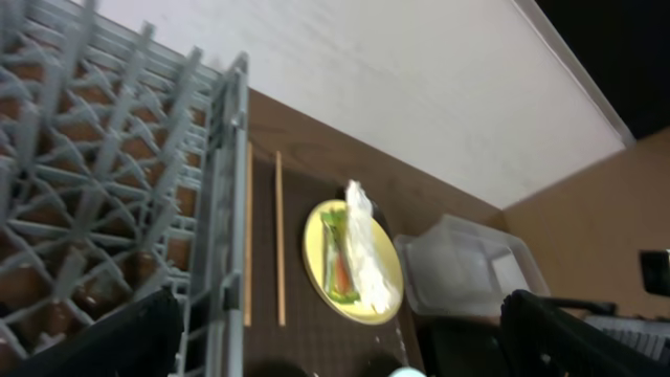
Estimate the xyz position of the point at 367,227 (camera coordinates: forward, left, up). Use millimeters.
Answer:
(529, -47, -60)

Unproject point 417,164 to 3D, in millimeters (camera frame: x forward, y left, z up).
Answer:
(805, -188, 57)

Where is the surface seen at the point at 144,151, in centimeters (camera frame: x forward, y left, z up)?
(37.4, 21.3, 4.2)

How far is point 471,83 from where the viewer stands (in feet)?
2.064

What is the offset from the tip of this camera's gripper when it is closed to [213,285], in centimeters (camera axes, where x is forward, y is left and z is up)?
(20.0, 10.8, -5.0)

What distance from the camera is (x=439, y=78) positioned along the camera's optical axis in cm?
60.9

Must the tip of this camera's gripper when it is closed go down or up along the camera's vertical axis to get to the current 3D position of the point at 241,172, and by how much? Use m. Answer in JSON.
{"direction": "up", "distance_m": 0.050}

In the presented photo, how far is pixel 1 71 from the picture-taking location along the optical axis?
313 mm

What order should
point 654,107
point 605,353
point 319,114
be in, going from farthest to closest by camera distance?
1. point 654,107
2. point 319,114
3. point 605,353

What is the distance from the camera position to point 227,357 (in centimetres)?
24.0

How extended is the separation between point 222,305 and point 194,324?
5.6cm

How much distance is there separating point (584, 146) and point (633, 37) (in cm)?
29.7

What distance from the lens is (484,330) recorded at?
63.0 centimetres

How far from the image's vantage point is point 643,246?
2.481 ft

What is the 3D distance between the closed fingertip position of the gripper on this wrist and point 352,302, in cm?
37.6

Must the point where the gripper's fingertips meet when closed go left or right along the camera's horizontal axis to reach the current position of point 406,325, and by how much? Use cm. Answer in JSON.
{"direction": "right", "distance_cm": 10.4}

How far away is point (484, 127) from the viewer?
73.3 cm

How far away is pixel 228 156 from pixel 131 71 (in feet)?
0.482

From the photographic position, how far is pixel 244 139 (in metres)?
0.352

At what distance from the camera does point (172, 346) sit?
9.0cm

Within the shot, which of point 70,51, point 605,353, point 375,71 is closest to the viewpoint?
point 605,353

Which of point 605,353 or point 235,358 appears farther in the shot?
point 235,358

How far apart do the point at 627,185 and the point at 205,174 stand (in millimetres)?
957

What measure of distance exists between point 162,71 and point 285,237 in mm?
268

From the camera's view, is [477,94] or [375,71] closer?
[375,71]

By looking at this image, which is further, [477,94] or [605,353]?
[477,94]

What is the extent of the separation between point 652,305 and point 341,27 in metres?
0.846
